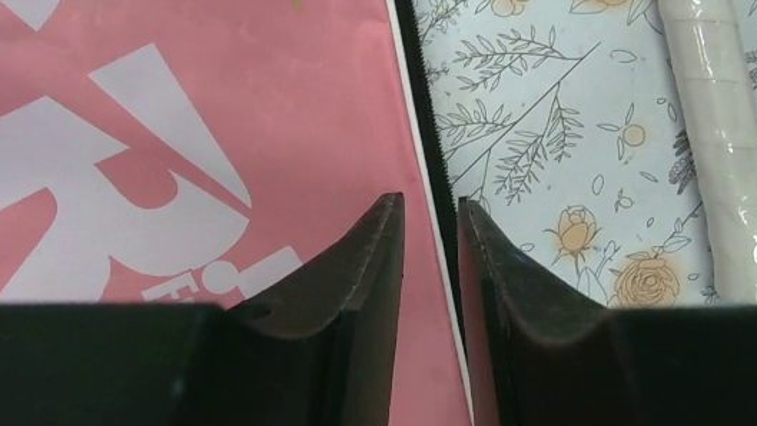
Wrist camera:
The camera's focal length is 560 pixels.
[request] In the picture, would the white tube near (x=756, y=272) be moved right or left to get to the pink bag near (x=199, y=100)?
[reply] Left.
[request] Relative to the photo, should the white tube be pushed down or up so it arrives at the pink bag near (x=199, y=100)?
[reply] Up.
